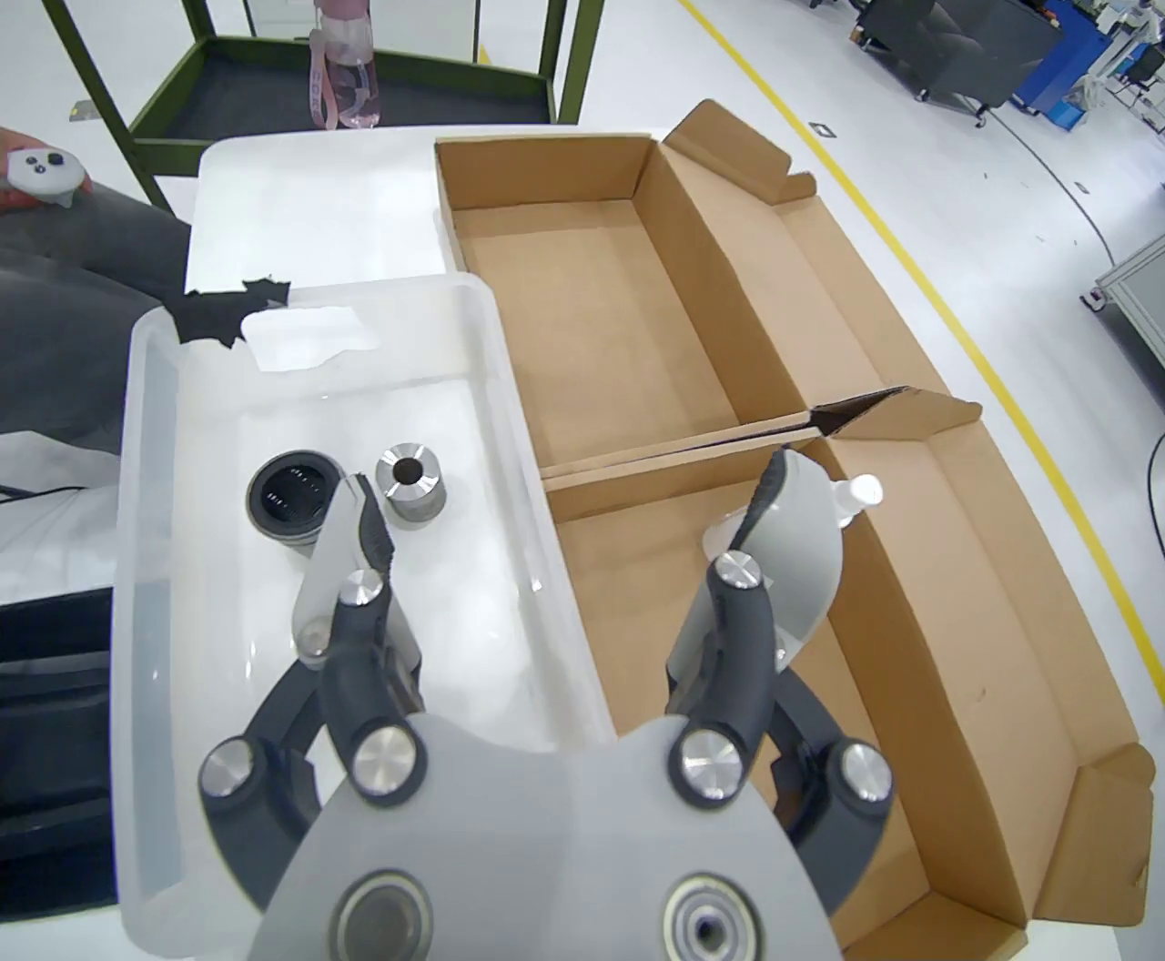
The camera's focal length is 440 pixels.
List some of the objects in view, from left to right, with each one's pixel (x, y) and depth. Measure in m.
translucent plastic bin: [203, 602]; 0.262 m
green metal cart: [222, 87]; 0.712 m
black round container: [288, 500]; 0.257 m
pink water bottle: [344, 87]; 0.684 m
silver metal cylinder: [410, 479]; 0.277 m
brown cardboard box: [680, 311]; 0.415 m

